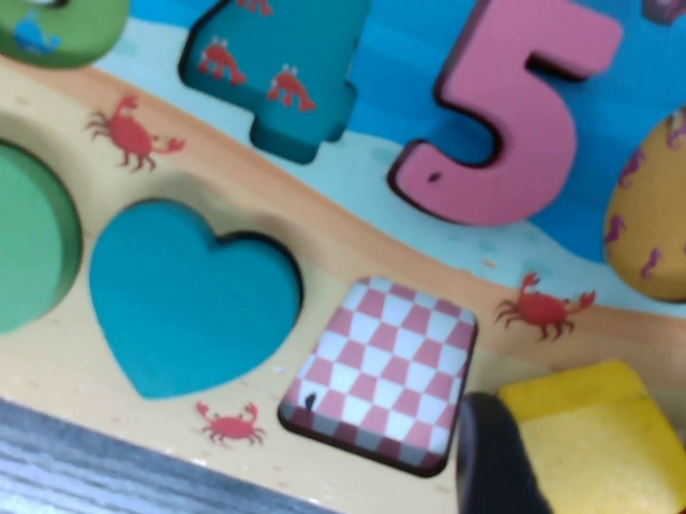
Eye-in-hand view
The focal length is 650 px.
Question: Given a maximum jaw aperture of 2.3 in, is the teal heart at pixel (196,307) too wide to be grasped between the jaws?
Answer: nope

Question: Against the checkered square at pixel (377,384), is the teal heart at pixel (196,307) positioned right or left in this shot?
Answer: left

